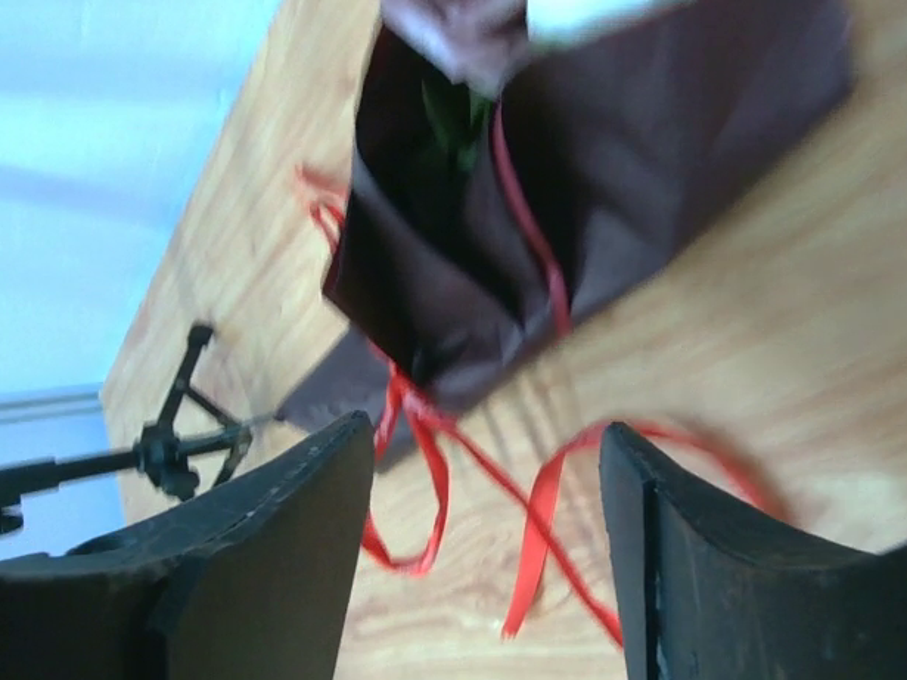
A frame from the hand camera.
| tool tip to the thin red ribbon seen at (431, 424) | 122 millimeters |
| the dark maroon paper cone lateral displacement | right 56 millimeters |
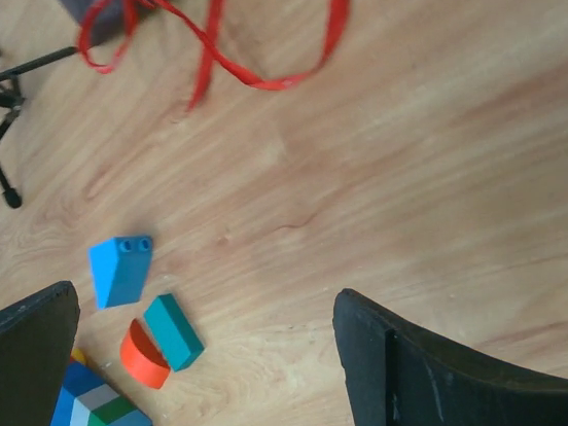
| tool tip to the red ribbon | 159 millimeters |
| the teal block seen at (170, 326) lateral displacement | left 30 millimeters |
